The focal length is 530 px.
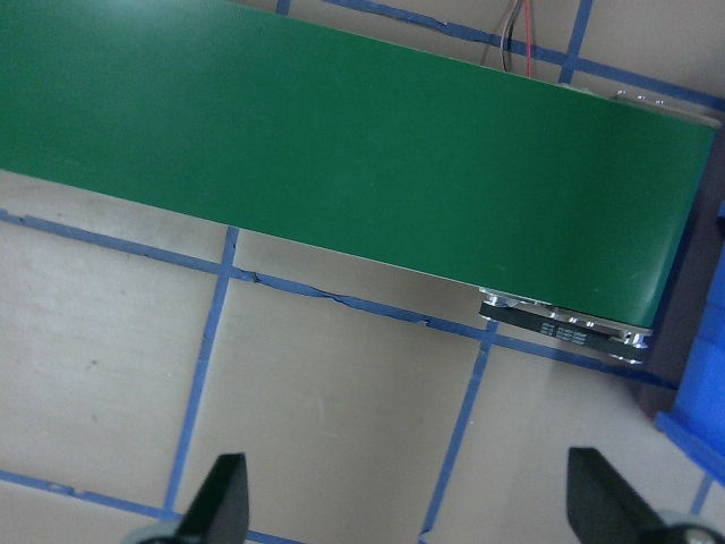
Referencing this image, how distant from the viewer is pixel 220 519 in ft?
0.393

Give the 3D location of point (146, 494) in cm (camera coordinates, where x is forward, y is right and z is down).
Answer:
(48.6, -20.2, 20.6)

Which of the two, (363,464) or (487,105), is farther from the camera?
(363,464)

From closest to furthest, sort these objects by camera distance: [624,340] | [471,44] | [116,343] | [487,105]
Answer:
[487,105]
[624,340]
[471,44]
[116,343]

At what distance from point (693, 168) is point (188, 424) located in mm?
458

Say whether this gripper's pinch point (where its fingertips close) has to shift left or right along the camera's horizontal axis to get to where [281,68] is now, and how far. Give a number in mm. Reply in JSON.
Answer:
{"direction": "left", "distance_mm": 69}

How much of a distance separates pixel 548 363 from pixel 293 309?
23.1 cm

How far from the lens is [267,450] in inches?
18.90

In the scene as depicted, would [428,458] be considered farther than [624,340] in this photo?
Yes

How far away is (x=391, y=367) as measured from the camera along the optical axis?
1.538 ft

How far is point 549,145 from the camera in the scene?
0.371 metres

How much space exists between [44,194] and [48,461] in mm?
243

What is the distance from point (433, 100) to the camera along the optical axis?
36.6cm

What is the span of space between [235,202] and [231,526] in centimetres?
27.7

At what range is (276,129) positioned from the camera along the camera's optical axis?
369 mm

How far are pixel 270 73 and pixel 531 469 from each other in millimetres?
405

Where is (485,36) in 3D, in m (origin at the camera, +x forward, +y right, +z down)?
(0.425, 0.097, -0.190)

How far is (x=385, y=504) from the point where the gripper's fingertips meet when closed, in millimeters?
365

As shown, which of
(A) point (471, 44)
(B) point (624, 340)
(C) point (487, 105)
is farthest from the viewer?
(A) point (471, 44)

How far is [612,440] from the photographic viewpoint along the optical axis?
47.9cm

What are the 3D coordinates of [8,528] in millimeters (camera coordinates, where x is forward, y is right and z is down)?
(491, -336, 242)

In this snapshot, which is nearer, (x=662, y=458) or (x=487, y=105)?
(x=487, y=105)

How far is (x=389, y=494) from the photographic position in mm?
487

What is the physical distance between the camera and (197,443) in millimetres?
479

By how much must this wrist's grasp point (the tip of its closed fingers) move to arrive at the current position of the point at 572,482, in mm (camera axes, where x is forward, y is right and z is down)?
(-19, 44, -1)

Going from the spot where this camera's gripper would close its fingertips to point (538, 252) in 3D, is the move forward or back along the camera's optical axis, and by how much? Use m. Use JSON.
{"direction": "forward", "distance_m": 0.221}

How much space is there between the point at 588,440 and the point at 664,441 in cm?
7.0
